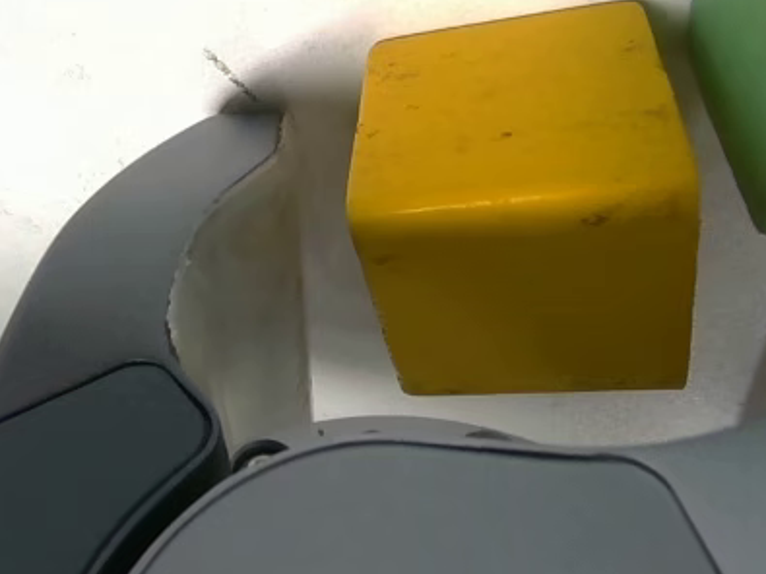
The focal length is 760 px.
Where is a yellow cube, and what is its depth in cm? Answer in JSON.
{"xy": [524, 189], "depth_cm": 8.8}
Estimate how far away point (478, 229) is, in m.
0.090
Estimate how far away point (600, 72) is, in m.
0.099
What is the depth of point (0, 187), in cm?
15.9
